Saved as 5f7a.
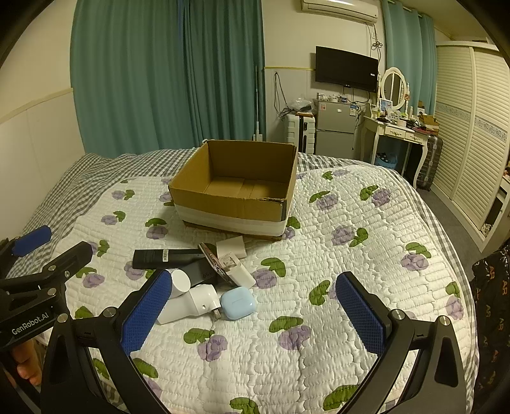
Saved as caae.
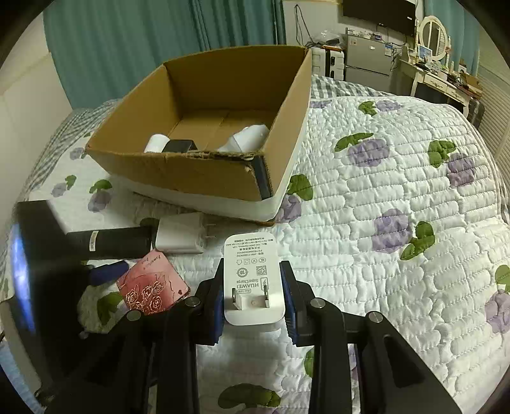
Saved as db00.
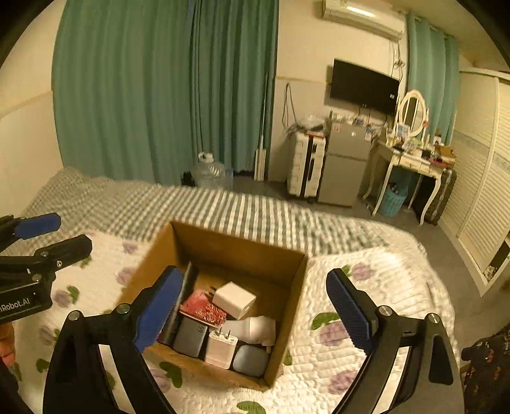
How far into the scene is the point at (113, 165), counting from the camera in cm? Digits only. 105.6
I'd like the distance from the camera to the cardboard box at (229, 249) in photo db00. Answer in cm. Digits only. 30.2
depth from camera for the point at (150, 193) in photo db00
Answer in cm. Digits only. 52.9
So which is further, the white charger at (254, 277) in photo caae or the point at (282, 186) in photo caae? point at (282, 186) in photo caae
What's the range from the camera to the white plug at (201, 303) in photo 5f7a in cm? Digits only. 25.2
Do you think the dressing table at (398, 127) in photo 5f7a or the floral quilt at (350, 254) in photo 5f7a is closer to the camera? floral quilt
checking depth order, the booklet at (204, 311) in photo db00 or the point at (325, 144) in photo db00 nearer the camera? booklet at (204, 311) in photo db00
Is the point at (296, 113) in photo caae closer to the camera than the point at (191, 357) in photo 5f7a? Yes.
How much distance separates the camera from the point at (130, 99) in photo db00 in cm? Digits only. 101.7
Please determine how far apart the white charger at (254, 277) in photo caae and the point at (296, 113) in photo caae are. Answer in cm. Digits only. 13.6
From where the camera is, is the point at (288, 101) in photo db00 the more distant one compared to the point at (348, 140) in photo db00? Yes.
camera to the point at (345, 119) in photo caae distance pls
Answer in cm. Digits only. 22.6
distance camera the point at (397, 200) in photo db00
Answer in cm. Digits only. 157.3
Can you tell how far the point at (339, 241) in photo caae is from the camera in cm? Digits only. 16.2
